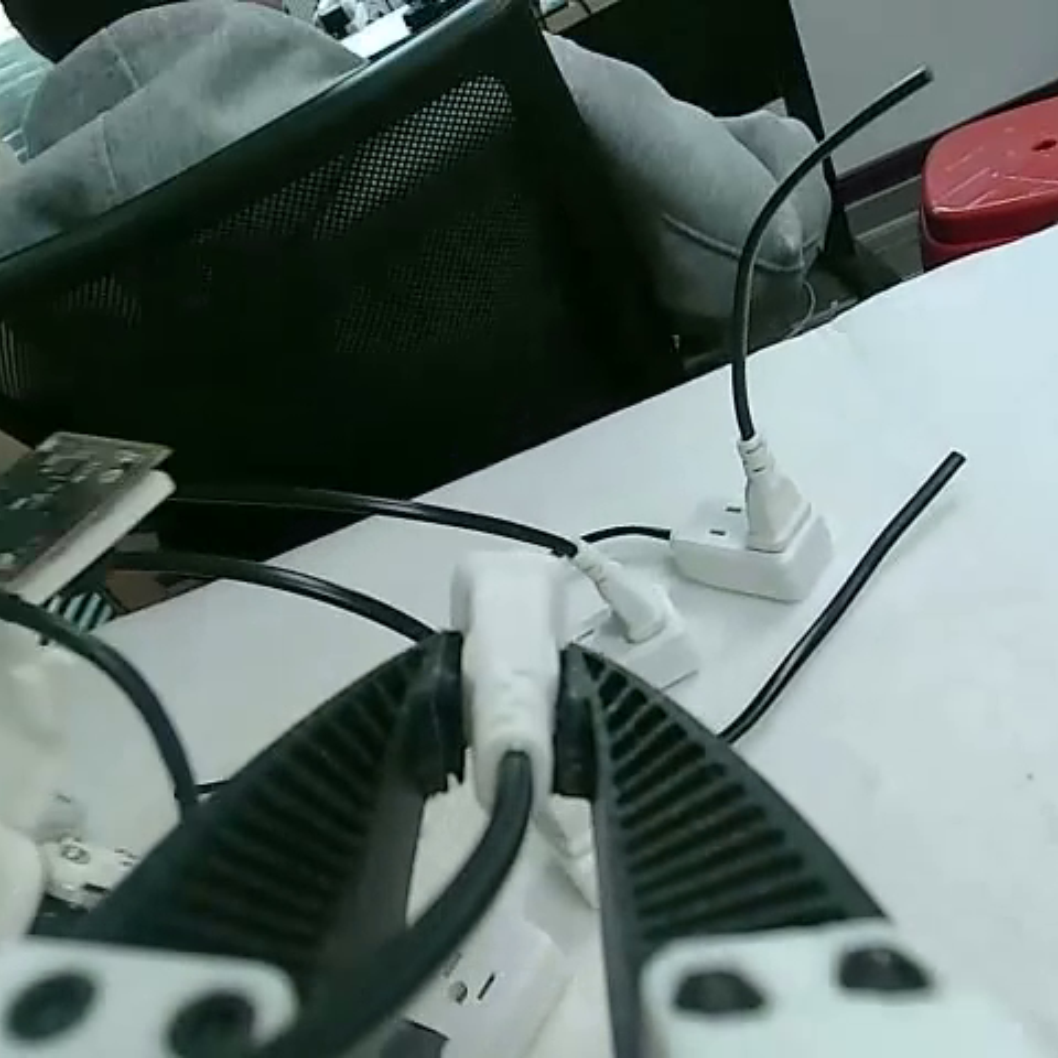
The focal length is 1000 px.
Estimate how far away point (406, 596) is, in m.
0.441
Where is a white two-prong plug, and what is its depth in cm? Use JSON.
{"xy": [765, 545], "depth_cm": 32.7}
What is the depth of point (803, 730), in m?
0.296
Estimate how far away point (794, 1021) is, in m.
0.072
